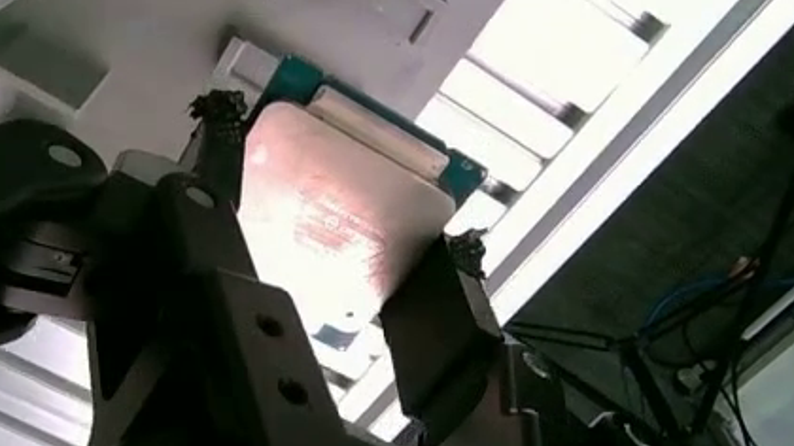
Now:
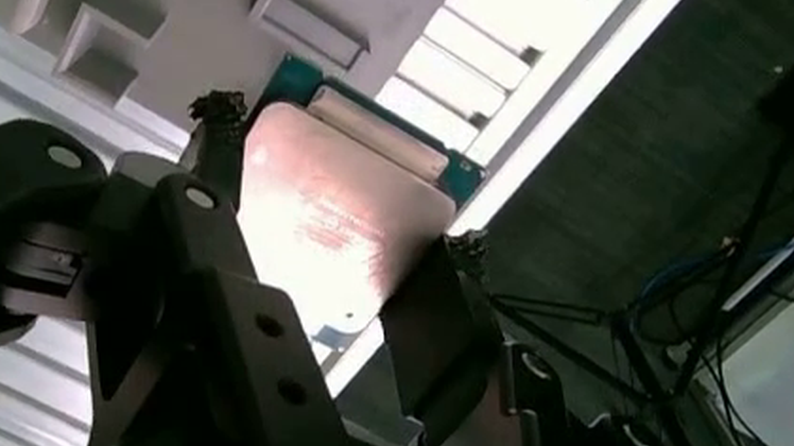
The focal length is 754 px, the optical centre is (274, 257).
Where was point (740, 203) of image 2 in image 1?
[756, 221]
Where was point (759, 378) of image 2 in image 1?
[776, 406]
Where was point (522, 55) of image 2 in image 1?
[563, 116]
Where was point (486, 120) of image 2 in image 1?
[520, 192]
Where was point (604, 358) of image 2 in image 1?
[612, 384]
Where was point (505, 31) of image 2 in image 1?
[544, 87]
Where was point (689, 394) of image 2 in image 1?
[706, 428]
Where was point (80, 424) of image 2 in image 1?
out of view
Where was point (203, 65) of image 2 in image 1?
[157, 130]
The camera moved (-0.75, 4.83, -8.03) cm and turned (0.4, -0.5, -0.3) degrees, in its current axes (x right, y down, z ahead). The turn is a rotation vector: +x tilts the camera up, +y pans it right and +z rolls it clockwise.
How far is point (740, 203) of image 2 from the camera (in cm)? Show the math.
In image 1: (756, 221)
Lens distortion: small
Corrected for the turn = (756, 221) rotated by (-0.4, 0.5, 0.3) degrees = (765, 229)
Shift in y = 229 - 203 = 26 px
Pixels from centre = 229 - 257 = -28 px
Depth = (focal length * move down - pixels from centre * move ahead) / shift = (754 * 4.83 - (-28) * (-8.03)) / 26 = (3641.82 - 224.84) / 26 = 3416.98 / 26 = 131.4 cm
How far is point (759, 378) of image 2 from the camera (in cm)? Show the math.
In image 1: (776, 406)
Lens distortion: small
Corrected for the turn = (776, 406) rotated by (-0.4, 0.5, 0.3) degrees = (785, 415)
Shift in y = 415 - 378 = 37 px
Pixels from centre = 415 - 257 = 158 px
Depth = (focal length * move down - pixels from centre * move ahead) / shift = (754 * 4.83 - 158 * (-8.03)) / 37 = (3641.82 - (-1268.74)) / 37 = 4910.56 / 37 = 132.7 cm
